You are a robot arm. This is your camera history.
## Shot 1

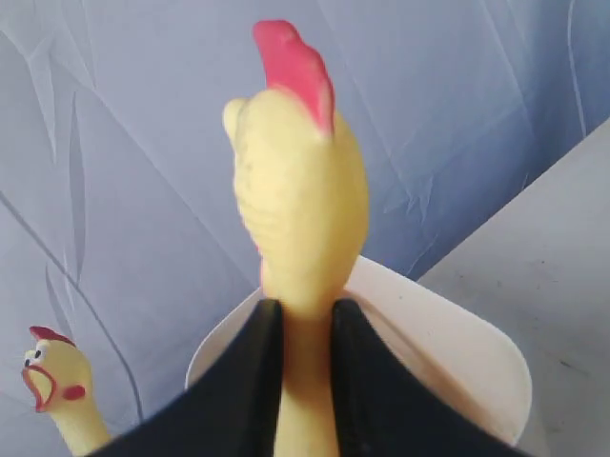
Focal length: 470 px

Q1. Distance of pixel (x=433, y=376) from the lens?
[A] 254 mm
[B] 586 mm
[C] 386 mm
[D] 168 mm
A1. C

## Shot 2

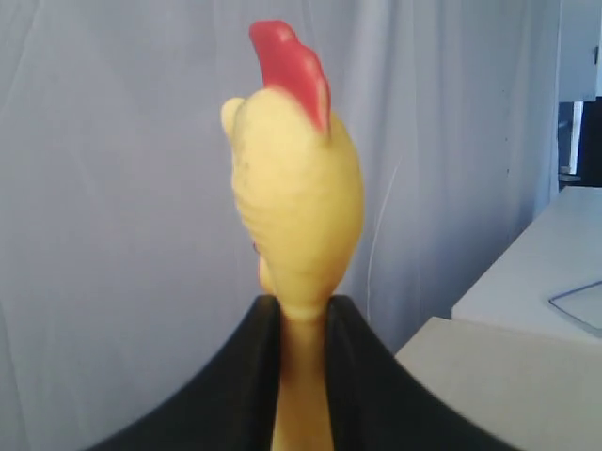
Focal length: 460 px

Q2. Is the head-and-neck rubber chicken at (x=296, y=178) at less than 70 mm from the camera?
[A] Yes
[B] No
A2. B

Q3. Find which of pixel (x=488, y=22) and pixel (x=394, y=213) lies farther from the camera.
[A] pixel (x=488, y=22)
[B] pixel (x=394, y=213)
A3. A

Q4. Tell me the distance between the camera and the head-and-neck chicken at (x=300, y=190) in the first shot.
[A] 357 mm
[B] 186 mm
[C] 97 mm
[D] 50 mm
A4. C

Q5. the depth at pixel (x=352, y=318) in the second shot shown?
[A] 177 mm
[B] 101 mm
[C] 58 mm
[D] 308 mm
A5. B

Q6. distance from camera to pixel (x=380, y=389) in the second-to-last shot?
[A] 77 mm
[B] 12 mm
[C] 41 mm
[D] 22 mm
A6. A

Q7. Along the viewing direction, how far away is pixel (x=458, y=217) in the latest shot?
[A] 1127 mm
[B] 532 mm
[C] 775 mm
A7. A

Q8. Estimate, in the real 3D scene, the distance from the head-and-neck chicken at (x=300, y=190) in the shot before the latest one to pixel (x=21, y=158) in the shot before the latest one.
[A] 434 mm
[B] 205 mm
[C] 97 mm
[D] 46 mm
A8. A

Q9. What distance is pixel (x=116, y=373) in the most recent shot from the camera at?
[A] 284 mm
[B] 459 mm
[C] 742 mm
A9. B

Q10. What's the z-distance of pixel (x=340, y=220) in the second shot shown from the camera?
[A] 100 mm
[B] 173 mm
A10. A

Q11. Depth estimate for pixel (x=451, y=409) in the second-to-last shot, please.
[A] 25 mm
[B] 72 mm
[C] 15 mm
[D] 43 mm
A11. B

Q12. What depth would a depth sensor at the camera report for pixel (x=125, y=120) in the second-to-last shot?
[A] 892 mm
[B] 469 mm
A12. B

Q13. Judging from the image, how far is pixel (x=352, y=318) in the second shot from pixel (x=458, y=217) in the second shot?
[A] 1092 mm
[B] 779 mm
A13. A

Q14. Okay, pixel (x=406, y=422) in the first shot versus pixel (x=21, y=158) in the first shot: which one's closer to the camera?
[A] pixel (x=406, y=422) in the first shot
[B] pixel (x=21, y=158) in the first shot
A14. A

